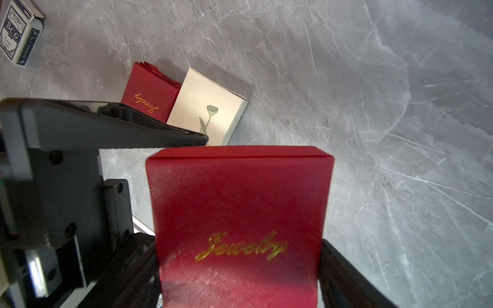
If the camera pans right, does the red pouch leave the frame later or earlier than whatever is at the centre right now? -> earlier
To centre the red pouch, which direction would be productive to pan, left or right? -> left
